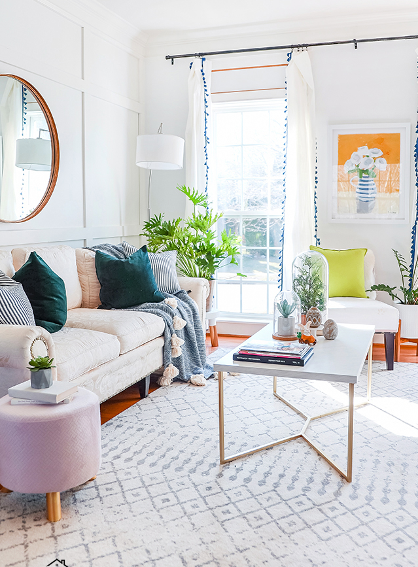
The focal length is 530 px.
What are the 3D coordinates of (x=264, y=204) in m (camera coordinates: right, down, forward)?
(0.54, -0.76, 5.15)

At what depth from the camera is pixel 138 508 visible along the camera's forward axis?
6.89 feet

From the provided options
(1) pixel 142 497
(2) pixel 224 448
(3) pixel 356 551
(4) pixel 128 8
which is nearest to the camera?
(3) pixel 356 551

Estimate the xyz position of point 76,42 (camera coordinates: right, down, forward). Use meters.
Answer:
(-1.04, -1.88, 4.15)

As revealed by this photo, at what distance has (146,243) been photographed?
5.40 meters

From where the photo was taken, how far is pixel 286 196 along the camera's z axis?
15.8 ft

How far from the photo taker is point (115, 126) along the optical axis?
4800 mm

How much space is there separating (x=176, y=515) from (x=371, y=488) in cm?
83

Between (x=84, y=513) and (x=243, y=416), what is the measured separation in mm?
1208

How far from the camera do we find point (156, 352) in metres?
3.48

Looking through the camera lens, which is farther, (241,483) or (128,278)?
(128,278)

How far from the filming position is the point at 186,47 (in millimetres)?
5086

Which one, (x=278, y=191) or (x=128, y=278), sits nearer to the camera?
(x=128, y=278)

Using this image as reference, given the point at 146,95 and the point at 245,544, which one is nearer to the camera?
the point at 245,544

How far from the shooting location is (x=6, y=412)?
202 centimetres

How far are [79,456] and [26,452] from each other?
198 mm

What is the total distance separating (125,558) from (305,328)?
1.48 meters

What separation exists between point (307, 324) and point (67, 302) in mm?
1525

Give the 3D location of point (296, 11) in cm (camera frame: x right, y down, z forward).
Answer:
(73, -228, 446)

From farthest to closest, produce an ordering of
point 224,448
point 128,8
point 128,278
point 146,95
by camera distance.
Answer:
point 146,95 → point 128,8 → point 128,278 → point 224,448

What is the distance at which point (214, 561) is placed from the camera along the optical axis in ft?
5.83

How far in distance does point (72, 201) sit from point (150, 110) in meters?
1.62

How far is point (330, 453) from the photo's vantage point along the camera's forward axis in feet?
8.42
